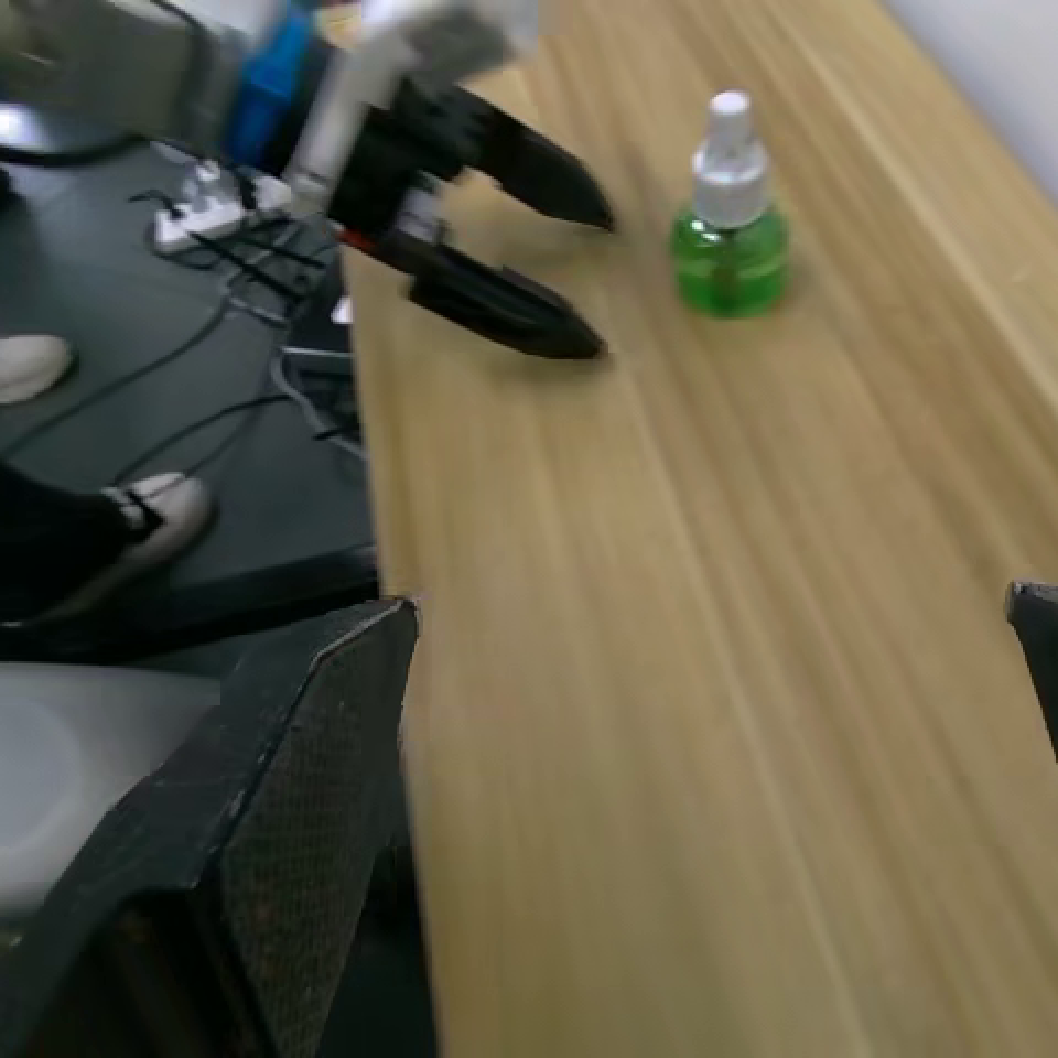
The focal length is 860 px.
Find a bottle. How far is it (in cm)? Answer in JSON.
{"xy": [728, 236], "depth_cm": 34.2}
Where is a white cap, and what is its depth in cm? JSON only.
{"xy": [728, 164], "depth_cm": 32.4}
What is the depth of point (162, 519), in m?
0.998
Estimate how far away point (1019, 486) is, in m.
0.308
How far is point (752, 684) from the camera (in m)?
0.275
